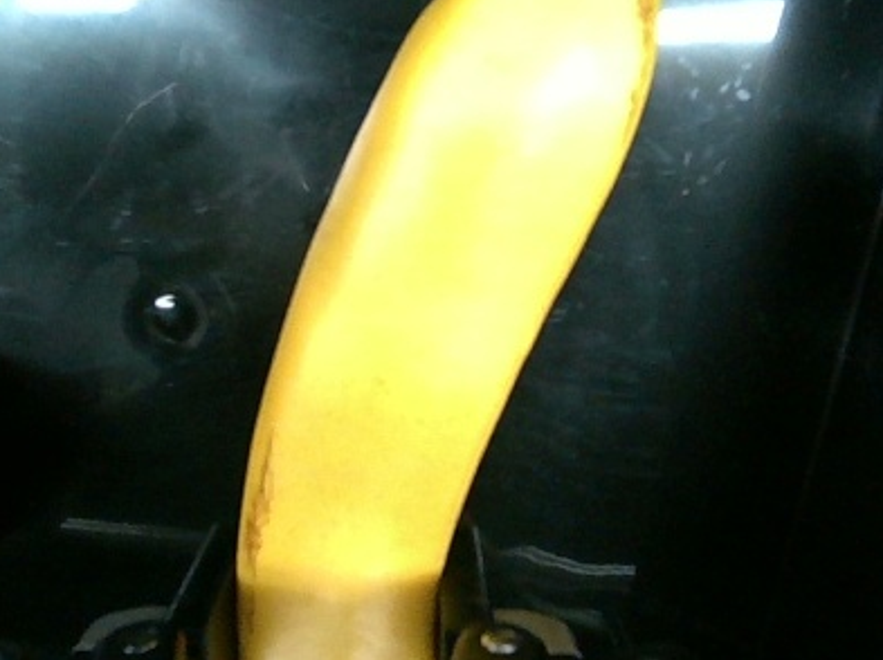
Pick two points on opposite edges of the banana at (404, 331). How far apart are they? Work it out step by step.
True size ≈ 3.4 cm
Edges: (294, 294), (519, 371)
Apparent size = √((519 − 294)² + (371 − 294)²) = 238 px
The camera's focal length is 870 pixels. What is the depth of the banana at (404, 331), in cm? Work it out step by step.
Depth = focal length × true size ÷ apparent size = 870 × 3.4 ÷ 238 = 12.4 cm
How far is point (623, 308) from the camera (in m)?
0.19
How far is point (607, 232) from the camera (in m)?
0.19
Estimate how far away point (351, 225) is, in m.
0.12
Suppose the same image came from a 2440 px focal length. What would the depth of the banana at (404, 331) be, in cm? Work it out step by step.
Depth = focal length × true size ÷ apparent size = 2440 × 3.4 ÷ 238 = 34.9 cm
